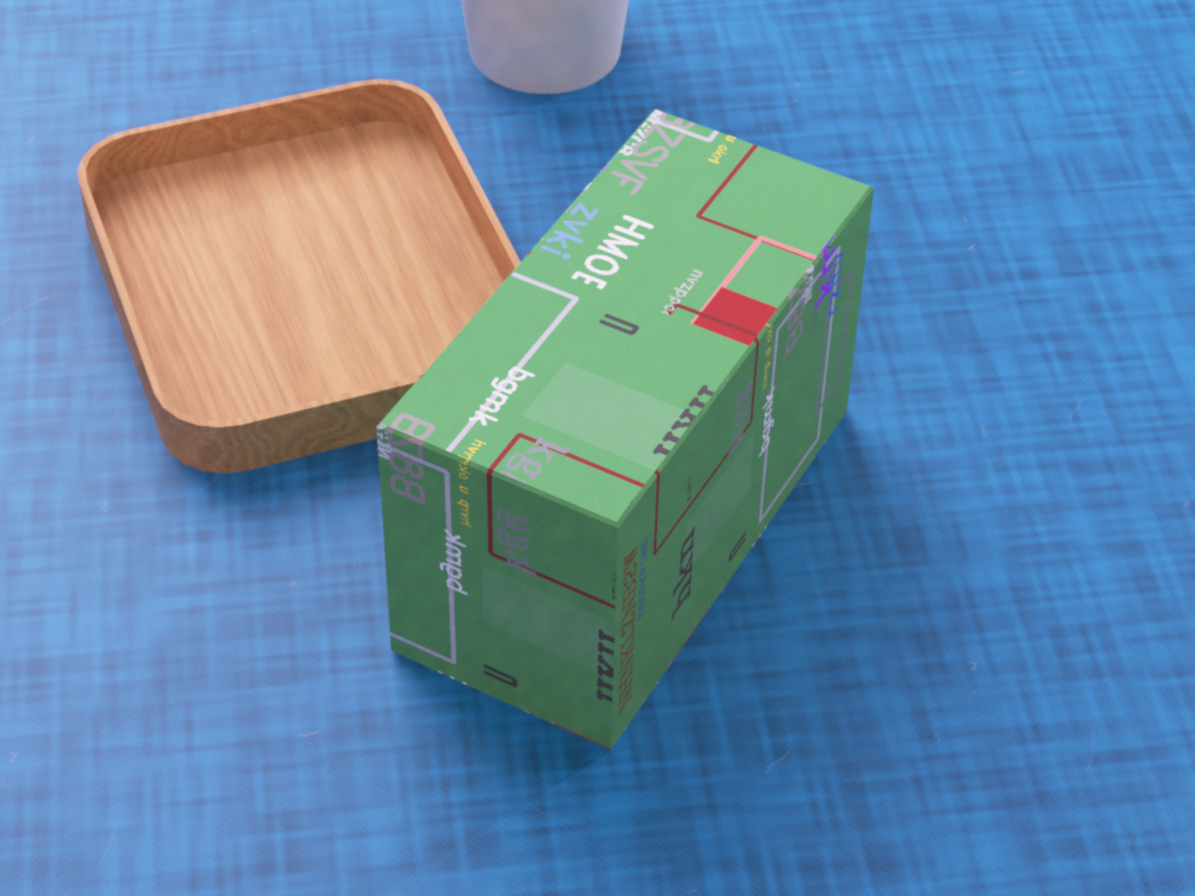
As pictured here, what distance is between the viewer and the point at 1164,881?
1.880ft

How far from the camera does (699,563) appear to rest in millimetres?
604

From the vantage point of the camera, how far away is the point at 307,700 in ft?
1.984

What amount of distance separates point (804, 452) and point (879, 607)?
0.155ft

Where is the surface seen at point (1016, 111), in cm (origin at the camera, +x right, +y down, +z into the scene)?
(12.4, -10.0, 76.5)

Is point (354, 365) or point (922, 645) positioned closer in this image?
point (922, 645)

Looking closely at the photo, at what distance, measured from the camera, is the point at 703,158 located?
0.625 metres

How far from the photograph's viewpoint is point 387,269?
70.6 cm

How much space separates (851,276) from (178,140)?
0.212 m

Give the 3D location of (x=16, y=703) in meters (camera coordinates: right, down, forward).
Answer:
(-0.136, 0.060, 0.603)

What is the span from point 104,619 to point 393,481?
9.6 centimetres

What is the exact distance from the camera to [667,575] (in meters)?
0.585

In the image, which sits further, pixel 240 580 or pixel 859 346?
pixel 859 346

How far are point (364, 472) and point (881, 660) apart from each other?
141mm

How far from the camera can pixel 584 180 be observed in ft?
2.424

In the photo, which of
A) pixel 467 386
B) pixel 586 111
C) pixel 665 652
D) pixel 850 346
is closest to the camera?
pixel 467 386

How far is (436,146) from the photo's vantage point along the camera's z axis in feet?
2.429
